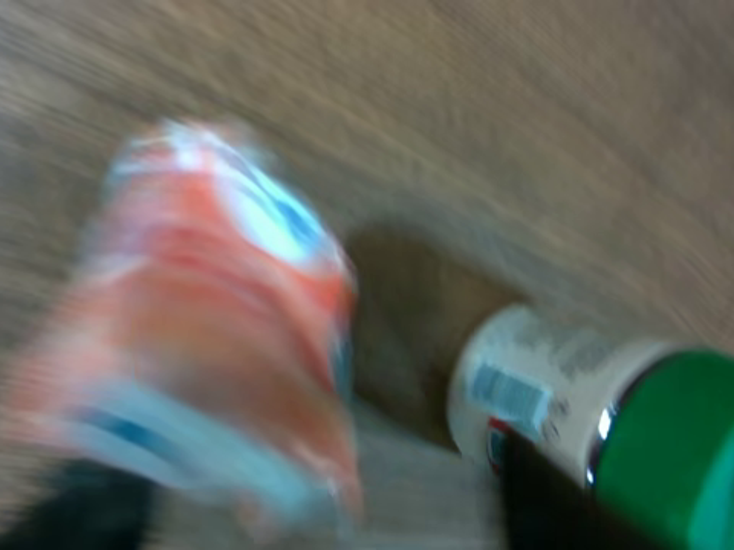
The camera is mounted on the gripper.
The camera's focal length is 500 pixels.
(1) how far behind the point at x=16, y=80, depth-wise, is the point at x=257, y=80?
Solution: 0.028 m
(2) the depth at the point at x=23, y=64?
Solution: 0.107 m
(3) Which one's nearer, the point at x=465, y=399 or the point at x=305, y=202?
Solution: the point at x=305, y=202
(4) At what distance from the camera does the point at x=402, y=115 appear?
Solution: 0.160 m
